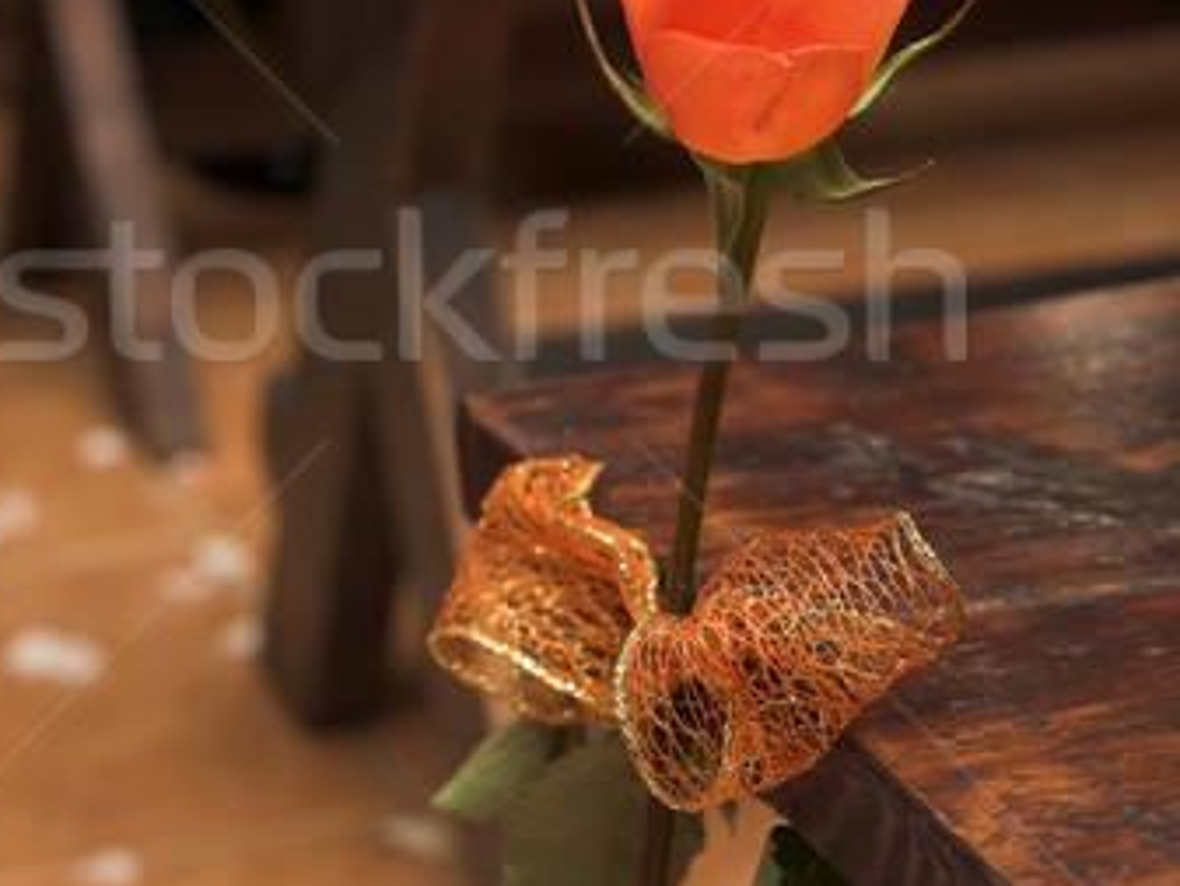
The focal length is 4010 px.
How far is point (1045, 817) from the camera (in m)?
0.749
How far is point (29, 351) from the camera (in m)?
1.926
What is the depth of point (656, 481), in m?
0.869
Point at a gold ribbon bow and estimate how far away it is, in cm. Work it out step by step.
Pixel: (705, 663)
Edge pixels: (446, 607), (957, 635)
Span in pixels = sqrt((957 - 446)**2 + (635 - 607)**2) = 512 px
Physical span ~ 10.2 cm
Distance = focal length * physical span / span in pixels = 4010 * 10.2 / 512 = 79.9 cm
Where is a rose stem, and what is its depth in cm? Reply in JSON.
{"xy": [677, 607], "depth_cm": 80.5}
